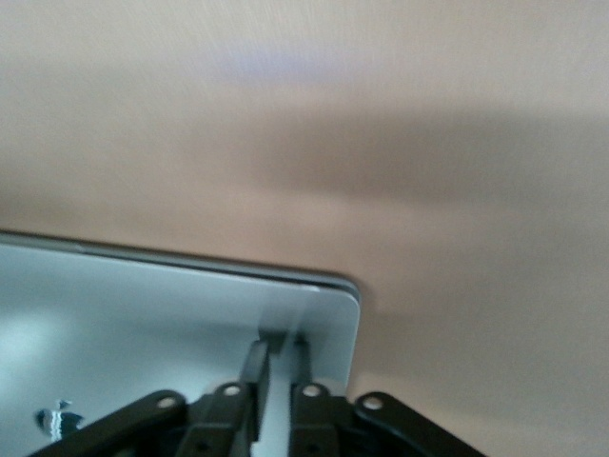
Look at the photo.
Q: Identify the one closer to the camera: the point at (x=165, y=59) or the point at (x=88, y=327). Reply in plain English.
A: Looking at the point at (x=165, y=59) and the point at (x=88, y=327), the camera sits closer to the point at (x=165, y=59).
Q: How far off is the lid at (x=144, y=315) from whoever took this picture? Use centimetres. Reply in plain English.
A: The distance between the camera and the lid at (x=144, y=315) comes out to 16.9 cm.
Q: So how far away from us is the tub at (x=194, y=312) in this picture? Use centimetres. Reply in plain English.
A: No tub in view, so I can't say.
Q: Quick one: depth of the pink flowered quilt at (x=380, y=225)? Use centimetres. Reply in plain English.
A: This image doesn't seem to have a pink flowered quilt in it.
